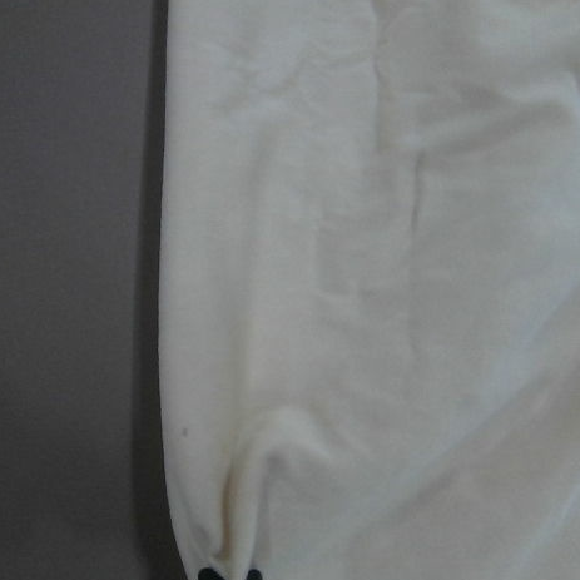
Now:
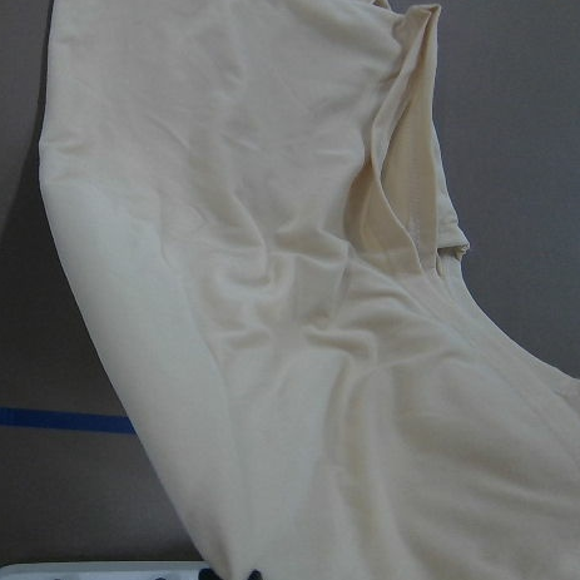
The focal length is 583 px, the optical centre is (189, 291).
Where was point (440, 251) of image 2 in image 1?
out of view
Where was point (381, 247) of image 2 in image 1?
out of view
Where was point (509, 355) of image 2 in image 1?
out of view
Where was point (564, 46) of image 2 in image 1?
out of view
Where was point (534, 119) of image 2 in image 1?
out of view
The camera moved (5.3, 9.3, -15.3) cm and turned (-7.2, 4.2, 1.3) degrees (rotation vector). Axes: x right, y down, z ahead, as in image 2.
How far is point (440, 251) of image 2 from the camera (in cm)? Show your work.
In image 1: out of view, so can't triangulate
Depth by eye ≈ 39.8 cm
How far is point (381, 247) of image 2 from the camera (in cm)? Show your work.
In image 1: out of view, so can't triangulate
Depth by eye ≈ 38.2 cm
